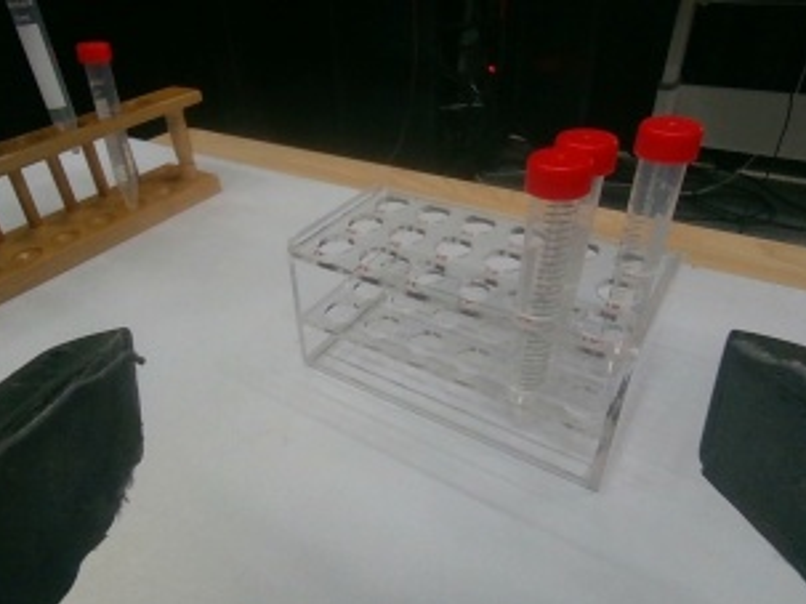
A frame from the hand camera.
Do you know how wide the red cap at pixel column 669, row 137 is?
about 21 millimetres
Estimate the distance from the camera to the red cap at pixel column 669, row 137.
about 198 millimetres
